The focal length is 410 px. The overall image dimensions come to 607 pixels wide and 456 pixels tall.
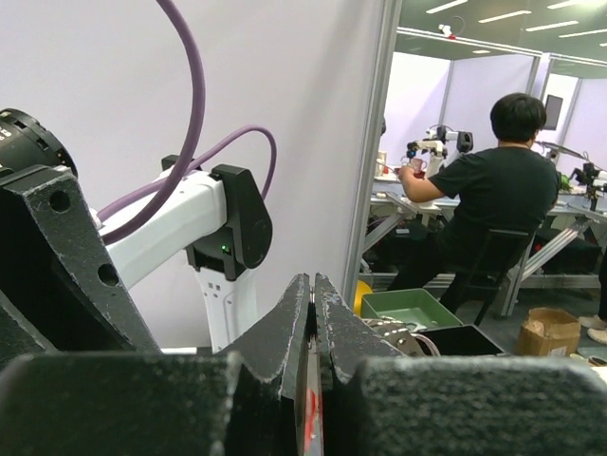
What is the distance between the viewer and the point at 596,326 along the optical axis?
8.902 ft

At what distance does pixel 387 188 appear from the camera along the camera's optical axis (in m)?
2.385

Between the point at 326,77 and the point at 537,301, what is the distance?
2.791 metres

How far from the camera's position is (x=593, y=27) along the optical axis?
3733 mm

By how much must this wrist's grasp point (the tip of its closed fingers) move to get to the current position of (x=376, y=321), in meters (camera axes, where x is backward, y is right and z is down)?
(-0.767, 0.159, 0.189)

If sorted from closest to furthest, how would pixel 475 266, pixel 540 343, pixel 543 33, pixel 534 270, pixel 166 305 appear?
1. pixel 166 305
2. pixel 475 266
3. pixel 540 343
4. pixel 534 270
5. pixel 543 33

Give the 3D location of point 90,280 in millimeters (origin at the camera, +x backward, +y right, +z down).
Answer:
(-168, -86, 21)

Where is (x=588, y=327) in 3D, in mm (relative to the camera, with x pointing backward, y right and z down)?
(-2697, 1942, 674)

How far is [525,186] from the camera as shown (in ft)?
5.545

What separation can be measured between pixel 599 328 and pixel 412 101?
6.659 feet

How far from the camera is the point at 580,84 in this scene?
10.850 feet

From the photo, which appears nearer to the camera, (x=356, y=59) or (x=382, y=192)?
(x=356, y=59)

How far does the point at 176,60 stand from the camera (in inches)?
28.31

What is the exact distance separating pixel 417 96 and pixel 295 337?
120.62 inches

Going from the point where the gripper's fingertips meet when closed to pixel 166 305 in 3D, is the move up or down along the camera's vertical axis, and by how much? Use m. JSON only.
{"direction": "down", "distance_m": 0.143}

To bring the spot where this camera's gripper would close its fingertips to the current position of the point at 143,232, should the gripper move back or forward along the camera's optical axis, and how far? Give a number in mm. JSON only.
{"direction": "forward", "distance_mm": 179}

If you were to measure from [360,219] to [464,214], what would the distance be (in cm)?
110.4

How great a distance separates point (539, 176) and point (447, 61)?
4.879ft

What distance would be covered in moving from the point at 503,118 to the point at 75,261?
1.846 metres

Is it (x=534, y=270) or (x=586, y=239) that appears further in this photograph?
(x=586, y=239)

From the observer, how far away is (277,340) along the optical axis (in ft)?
0.281

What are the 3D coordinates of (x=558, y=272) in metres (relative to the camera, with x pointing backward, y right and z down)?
(-2.954, 1.887, 0.326)

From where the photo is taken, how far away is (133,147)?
0.752 metres

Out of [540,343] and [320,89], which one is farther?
[540,343]

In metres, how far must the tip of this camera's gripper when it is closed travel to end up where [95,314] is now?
0.096

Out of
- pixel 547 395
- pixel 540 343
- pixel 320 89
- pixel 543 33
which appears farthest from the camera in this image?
pixel 543 33

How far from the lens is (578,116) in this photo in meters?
3.346
